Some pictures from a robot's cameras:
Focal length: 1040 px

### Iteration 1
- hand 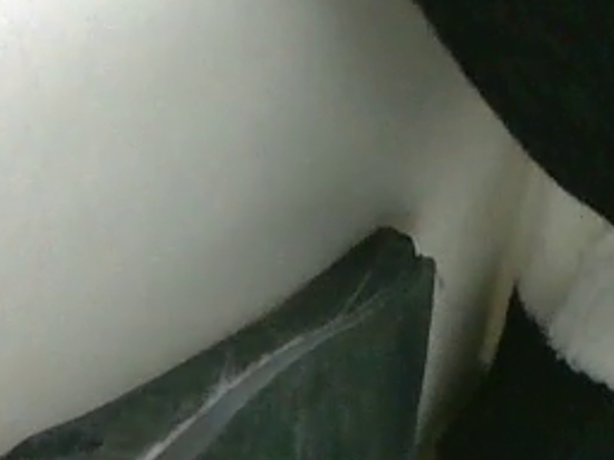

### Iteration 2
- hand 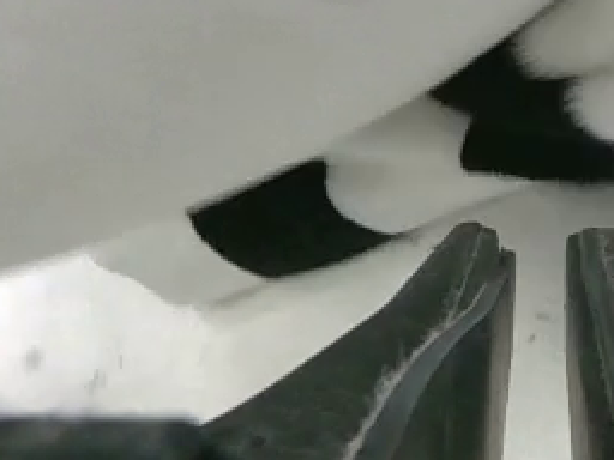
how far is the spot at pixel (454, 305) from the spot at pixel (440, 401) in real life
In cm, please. 2.3 cm.
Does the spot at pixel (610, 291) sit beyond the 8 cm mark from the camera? Yes.
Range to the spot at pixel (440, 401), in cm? 8.6 cm.
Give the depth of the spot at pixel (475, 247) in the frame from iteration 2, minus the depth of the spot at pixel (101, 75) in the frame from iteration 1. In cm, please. 3.4 cm.
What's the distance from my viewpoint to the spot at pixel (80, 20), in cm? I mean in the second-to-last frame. 9.2 cm.
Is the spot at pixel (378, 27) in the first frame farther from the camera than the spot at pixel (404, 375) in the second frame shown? Yes.
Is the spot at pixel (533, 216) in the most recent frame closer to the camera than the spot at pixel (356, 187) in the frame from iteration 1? No.
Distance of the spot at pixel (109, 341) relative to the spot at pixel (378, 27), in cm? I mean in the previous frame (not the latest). 4.3 cm.
